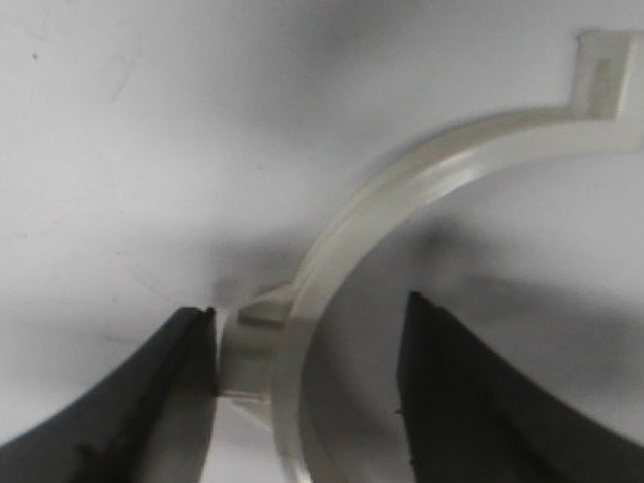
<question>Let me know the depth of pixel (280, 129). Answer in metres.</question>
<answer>That's 0.128 metres.</answer>
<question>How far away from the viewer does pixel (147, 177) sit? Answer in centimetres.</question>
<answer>Maybe 13.1 centimetres.</answer>
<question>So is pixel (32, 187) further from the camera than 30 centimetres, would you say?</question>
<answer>no</answer>
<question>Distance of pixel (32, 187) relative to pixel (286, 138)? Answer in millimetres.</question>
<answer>About 59 millimetres, straight-line.</answer>
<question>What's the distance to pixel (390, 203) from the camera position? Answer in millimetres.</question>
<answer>I'd say 121 millimetres.</answer>
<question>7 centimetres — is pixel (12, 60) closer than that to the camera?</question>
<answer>no</answer>
